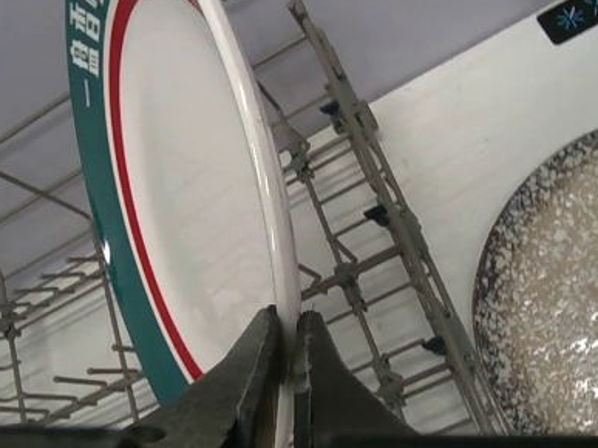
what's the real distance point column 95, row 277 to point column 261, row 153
Around 45.0 centimetres.
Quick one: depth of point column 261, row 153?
That's 14.1 centimetres.
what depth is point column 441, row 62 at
It's 50.4 centimetres away.
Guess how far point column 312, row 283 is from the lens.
It's 45.5 centimetres away.
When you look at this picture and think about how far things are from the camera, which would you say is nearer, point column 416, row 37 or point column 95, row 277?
Point column 416, row 37 is in front.
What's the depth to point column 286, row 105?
Somewhere near 49.2 centimetres.
